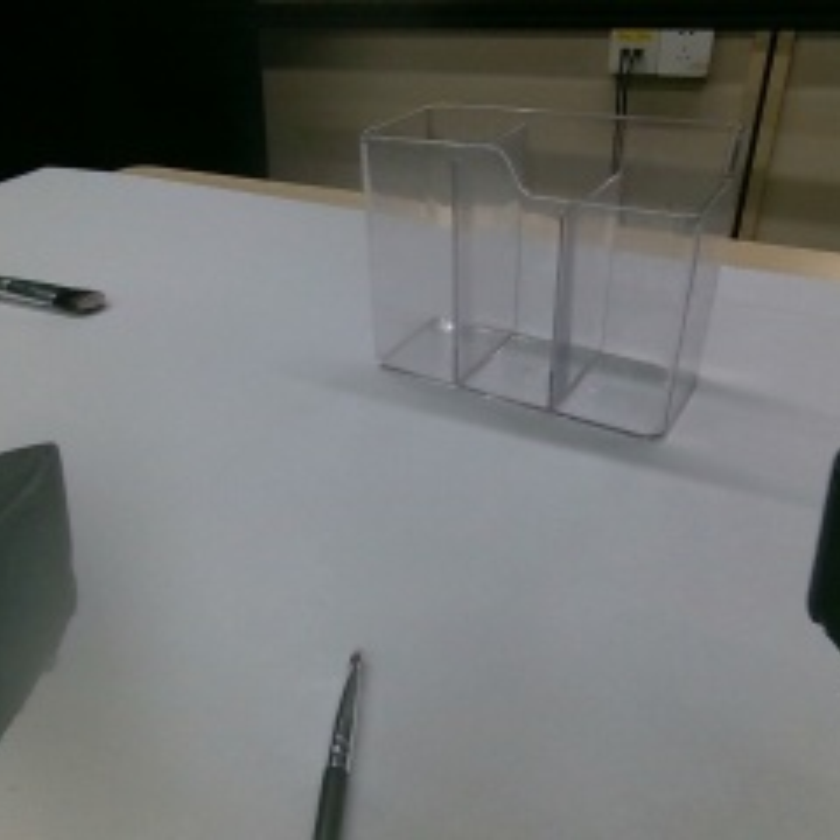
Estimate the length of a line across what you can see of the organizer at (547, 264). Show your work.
Physical size ~ 11.5 cm
Edges: (509, 401), (556, 114)
Size in the image = sqrt((556 - 509)**2 + (401 - 114)**2) = 291 px
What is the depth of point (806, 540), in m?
0.232
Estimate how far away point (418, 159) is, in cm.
27.5
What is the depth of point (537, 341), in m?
0.285
